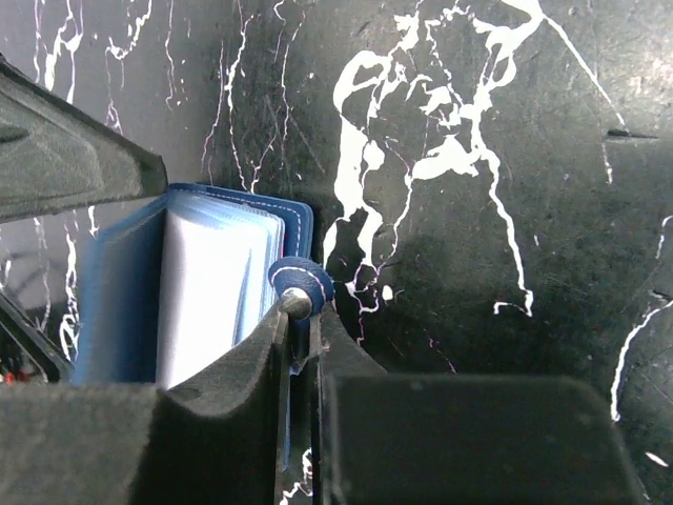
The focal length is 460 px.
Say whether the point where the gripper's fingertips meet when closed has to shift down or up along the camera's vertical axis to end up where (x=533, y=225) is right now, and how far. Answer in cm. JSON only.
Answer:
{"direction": "up", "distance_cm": 2.6}

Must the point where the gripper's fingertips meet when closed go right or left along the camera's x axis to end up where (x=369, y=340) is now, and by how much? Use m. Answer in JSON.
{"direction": "right", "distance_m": 0.023}

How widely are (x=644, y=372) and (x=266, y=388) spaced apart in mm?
89

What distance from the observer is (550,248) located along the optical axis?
0.116 m

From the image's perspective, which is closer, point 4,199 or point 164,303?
point 4,199

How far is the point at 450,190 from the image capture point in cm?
12.9

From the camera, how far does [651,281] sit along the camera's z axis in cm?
10.5

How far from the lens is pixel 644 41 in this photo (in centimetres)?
9.9

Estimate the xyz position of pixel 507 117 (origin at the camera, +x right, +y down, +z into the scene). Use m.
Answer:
(0.044, -0.035, 0.118)

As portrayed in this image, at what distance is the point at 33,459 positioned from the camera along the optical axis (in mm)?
30

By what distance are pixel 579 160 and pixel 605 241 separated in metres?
0.020

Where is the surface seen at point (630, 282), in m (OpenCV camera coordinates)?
(0.068, 0.007, 0.107)

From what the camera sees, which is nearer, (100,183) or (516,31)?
(516,31)

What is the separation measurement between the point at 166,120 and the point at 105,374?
0.110 m

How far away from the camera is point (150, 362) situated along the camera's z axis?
182 mm

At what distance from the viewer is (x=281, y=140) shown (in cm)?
16.3

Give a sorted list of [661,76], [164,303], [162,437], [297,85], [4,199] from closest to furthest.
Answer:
[162,437], [661,76], [4,199], [297,85], [164,303]

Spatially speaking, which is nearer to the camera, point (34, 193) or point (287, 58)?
point (34, 193)

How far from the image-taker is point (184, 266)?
171 millimetres

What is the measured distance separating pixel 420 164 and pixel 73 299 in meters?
0.255

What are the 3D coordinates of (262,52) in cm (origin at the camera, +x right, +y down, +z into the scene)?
(-2.7, -7.1, 16.2)

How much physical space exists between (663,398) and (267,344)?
93mm

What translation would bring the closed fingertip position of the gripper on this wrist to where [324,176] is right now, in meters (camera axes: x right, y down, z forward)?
(0.008, -0.045, 0.006)

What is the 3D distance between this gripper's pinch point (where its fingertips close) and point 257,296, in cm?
1.7

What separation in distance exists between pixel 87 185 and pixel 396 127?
0.308 feet

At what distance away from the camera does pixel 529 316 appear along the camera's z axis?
122 mm

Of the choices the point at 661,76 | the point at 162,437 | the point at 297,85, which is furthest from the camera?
the point at 297,85
